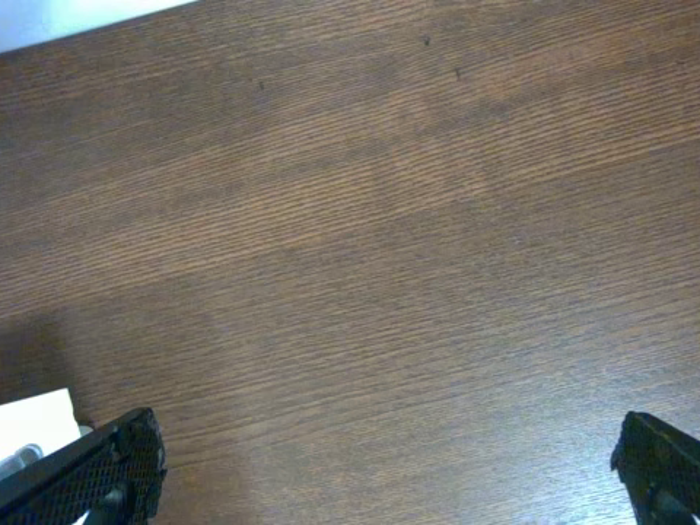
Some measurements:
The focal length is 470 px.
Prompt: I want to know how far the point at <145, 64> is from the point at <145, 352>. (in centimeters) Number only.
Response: 16

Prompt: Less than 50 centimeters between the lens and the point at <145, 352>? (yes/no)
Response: Yes.

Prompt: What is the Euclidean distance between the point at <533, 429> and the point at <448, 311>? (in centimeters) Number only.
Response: 8

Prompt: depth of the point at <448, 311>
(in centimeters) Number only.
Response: 26

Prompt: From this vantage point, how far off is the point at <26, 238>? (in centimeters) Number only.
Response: 28

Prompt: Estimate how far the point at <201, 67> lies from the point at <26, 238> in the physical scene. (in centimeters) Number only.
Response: 14

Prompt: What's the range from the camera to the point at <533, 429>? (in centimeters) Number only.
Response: 25

